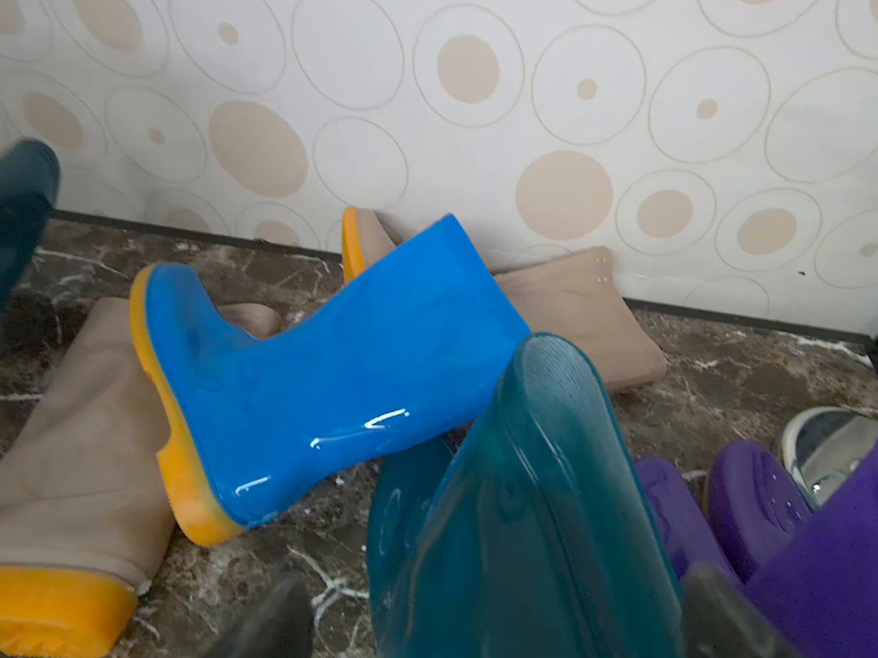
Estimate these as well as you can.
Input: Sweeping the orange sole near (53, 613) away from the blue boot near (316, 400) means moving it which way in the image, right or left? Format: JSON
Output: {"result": "left"}
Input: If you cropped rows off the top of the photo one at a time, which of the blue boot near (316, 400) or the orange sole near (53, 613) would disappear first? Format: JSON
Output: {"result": "the blue boot"}
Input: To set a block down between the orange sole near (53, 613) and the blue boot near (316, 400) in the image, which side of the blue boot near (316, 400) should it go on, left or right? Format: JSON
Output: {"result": "left"}
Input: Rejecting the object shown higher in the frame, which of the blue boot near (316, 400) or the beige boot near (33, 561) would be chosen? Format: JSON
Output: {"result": "the beige boot"}
